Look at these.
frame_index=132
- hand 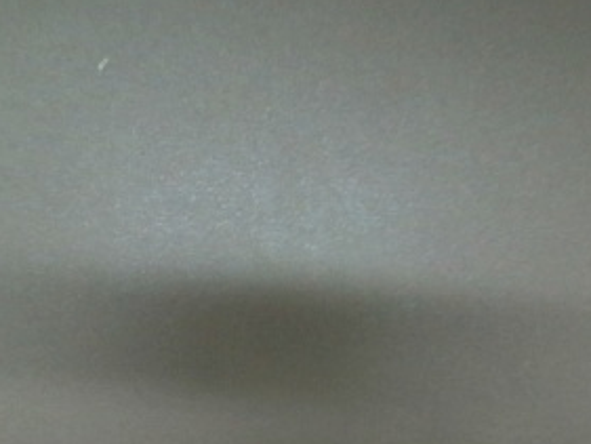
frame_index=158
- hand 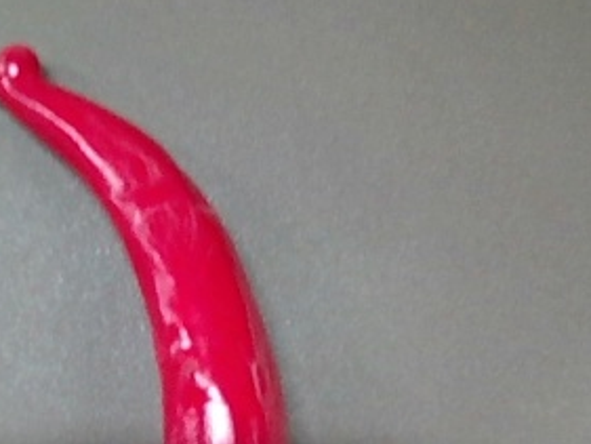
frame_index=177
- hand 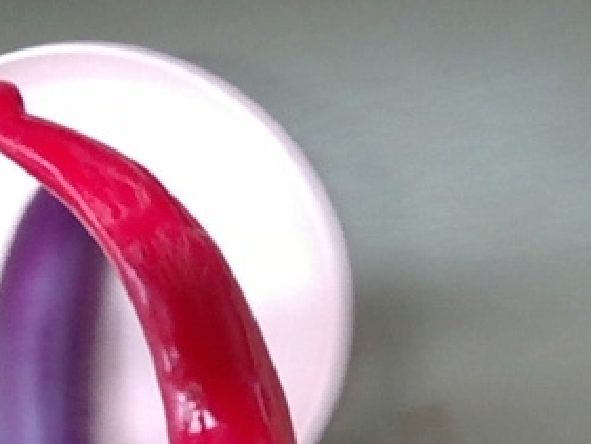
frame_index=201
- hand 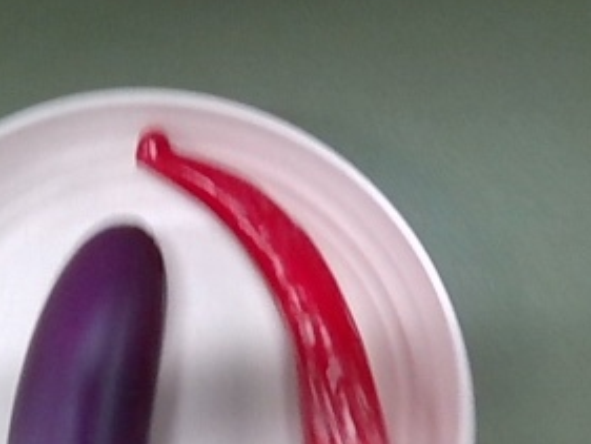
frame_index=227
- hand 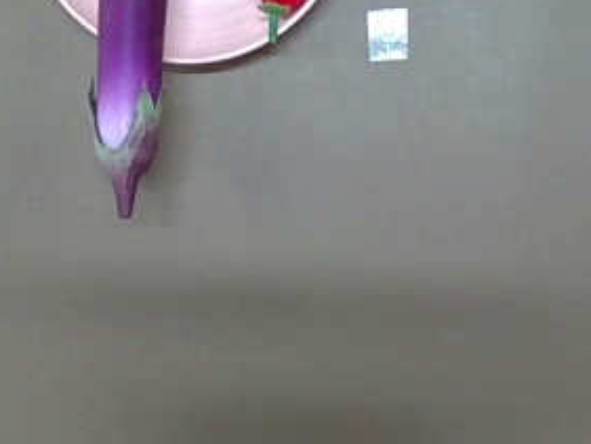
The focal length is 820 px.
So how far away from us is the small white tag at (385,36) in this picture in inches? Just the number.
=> 20.4
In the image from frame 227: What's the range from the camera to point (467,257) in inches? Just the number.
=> 20.8
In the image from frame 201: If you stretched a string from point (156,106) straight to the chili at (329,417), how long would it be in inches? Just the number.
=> 4.2
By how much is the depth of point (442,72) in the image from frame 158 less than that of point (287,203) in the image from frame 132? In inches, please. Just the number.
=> 2.2
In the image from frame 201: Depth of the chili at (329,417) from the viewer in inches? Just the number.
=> 9.5
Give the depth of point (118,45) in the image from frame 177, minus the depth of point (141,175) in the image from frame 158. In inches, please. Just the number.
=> 5.8
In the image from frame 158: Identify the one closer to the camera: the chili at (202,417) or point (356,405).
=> chili at (202,417)
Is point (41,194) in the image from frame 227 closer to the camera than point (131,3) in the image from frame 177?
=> No.
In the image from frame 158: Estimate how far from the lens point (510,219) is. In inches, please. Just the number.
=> 6.9
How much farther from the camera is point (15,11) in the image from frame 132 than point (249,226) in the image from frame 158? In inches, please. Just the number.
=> 2.7
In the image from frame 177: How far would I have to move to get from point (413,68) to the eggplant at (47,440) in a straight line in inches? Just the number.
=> 7.8
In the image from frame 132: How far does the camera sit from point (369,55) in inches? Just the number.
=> 9.5
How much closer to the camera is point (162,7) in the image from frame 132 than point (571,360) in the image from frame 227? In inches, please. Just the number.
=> 11.5
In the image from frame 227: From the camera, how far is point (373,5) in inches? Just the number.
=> 20.4
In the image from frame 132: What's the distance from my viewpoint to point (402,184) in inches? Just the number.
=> 9.4
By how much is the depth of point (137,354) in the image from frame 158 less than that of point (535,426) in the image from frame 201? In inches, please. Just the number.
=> 4.1
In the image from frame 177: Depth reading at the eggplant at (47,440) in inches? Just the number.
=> 11.1
